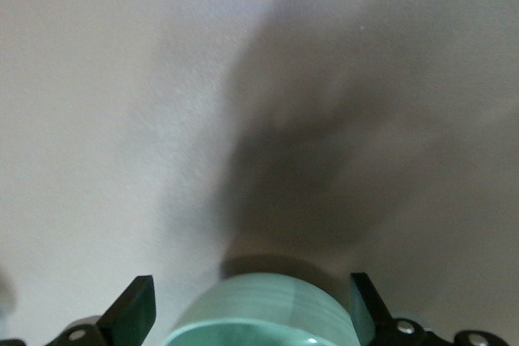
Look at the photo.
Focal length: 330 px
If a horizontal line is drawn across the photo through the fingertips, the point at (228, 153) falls above it.
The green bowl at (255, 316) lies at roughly 16.4 cm from the camera.
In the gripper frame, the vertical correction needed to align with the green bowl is 1.9 cm down.
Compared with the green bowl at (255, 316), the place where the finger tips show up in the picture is higher.
